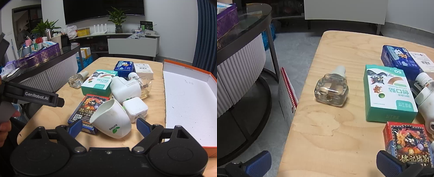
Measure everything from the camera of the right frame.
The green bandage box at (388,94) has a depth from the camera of 21.7 centimetres.
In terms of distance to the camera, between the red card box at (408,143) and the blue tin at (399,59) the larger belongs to the blue tin.
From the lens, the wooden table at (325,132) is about 20.7 centimetres away.
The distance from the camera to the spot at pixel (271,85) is 87.1 centimetres.
